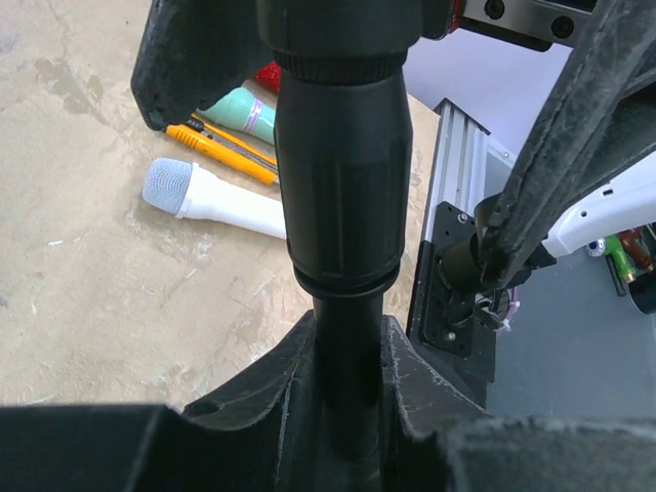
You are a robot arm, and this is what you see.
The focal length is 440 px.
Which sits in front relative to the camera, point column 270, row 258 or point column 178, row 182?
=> Point column 178, row 182
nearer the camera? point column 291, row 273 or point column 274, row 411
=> Point column 274, row 411
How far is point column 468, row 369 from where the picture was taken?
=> Approximately 48.5cm
